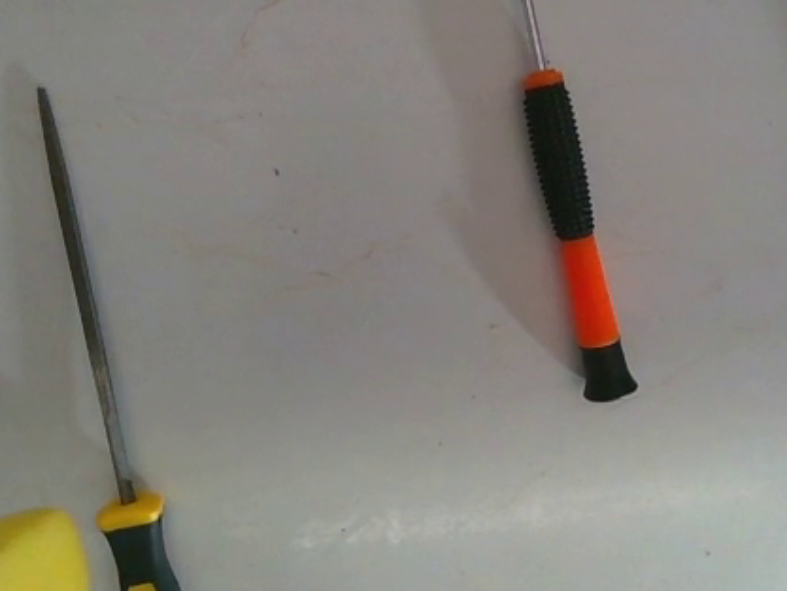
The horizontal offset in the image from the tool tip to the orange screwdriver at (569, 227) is 1.3 in right.
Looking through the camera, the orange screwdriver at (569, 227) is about 8.1 in away.
